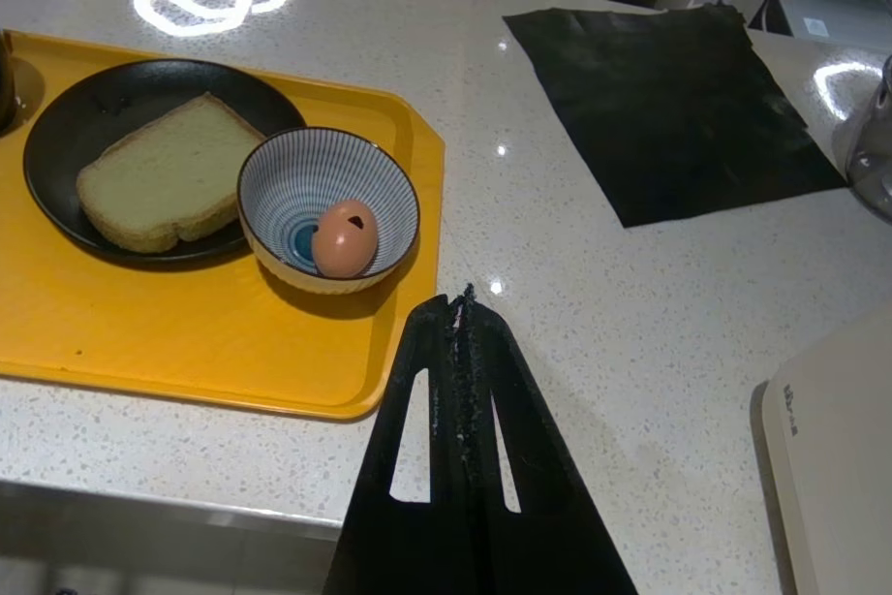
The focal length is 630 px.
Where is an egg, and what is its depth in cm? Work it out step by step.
Location: (345, 238)
Edge pixels: (344, 201), (344, 277)
Apparent span = 277 − 201 = 76 px
Actual span ≈ 5.0 cm
Depth = focal length × actual span ÷ apparent span = 630 × 5.0 ÷ 76 = 41.4 cm
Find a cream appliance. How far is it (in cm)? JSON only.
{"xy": [887, 403], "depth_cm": 32.1}
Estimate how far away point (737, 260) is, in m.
0.521
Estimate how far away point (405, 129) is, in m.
0.503
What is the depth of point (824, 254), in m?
0.539
